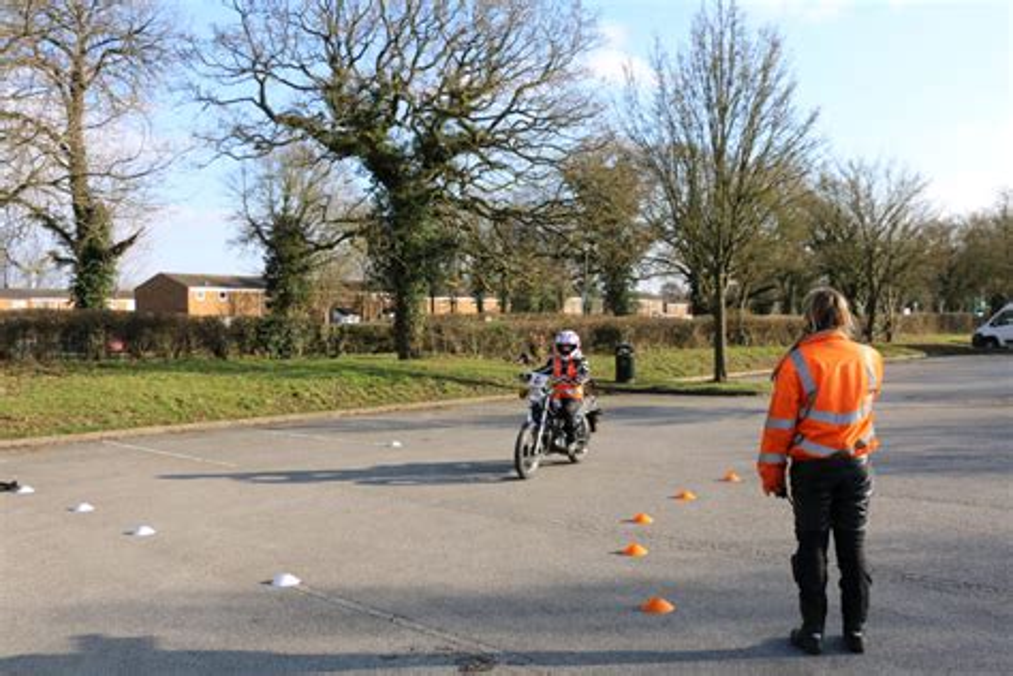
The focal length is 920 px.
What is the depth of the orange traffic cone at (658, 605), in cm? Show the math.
Opposite edges: (641, 606), (675, 608)
Real size: about 19.6 cm
Apparent size = sqrt((675 - 641)^2 + (608 - 606)^2) = 34 px
Distance from the camera = focal length * real size / apparent size = 920 * 19.6 / 34 = 530.4 cm
